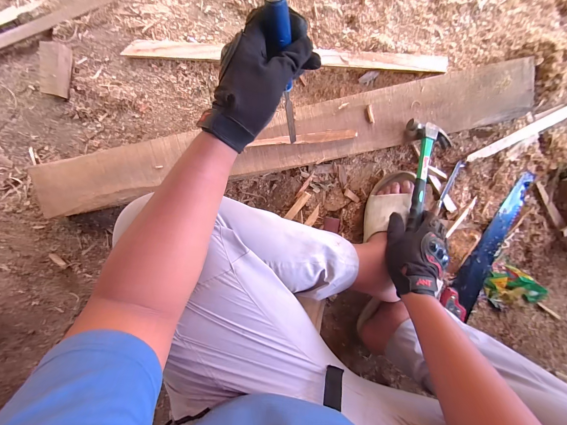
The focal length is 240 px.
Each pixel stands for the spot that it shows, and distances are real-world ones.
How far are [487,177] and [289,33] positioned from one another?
586 mm

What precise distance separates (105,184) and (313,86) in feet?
1.70

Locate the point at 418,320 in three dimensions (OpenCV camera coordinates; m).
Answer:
(0.216, 0.173, 0.384)

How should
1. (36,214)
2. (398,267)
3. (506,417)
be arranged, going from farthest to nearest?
(36,214), (398,267), (506,417)

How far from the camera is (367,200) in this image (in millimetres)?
579

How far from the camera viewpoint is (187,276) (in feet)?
0.98

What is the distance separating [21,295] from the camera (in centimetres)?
58.8

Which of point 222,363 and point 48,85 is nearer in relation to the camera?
point 222,363

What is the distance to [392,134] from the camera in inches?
20.29

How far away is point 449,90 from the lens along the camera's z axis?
19.73 inches

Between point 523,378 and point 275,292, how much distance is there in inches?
17.40

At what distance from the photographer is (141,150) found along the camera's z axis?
1.669 feet

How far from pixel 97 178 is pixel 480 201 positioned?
88.7cm

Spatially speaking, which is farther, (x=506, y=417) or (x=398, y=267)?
(x=398, y=267)

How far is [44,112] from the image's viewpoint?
0.54 meters

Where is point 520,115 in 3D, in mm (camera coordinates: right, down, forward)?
(530, -216, 537)

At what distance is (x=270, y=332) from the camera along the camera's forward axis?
347 mm

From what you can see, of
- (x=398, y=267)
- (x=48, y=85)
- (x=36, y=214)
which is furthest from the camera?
(x=36, y=214)

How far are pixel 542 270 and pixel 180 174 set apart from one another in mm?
872

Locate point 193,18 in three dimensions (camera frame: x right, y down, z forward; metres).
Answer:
(-0.204, -0.439, 0.545)

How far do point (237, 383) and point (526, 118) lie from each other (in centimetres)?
78.9

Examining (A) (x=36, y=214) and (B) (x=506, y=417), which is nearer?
(B) (x=506, y=417)

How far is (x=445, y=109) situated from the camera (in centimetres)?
50.8
